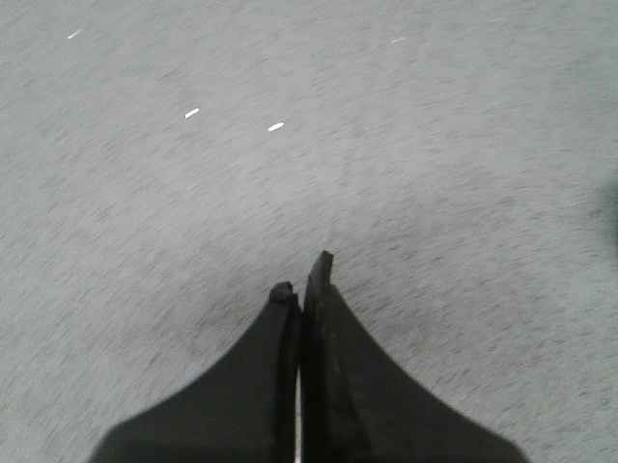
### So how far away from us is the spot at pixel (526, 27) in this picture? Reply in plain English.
I'd say 43.4cm.

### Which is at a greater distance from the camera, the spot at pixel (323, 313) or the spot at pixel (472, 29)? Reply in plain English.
The spot at pixel (472, 29) lies farther out.

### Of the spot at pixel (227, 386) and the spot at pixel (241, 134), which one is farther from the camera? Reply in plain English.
I'd go with the spot at pixel (241, 134).

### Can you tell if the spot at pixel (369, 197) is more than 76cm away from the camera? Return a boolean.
False

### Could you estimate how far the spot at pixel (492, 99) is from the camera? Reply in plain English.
Around 41.1cm.

